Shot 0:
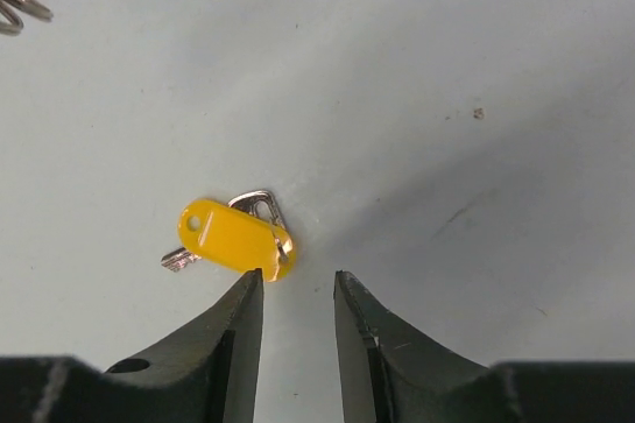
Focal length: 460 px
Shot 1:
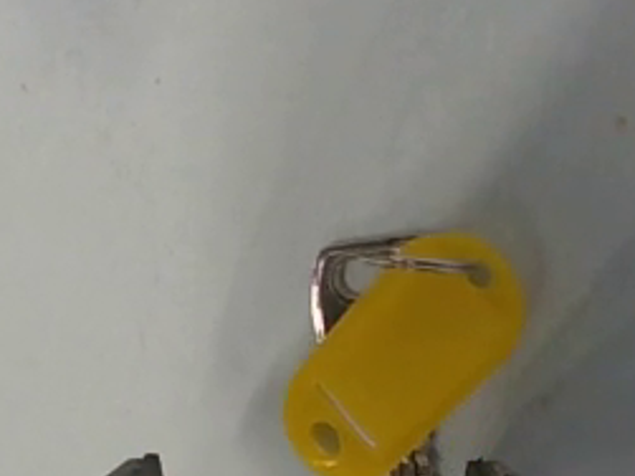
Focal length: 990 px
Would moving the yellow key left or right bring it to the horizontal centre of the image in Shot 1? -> left
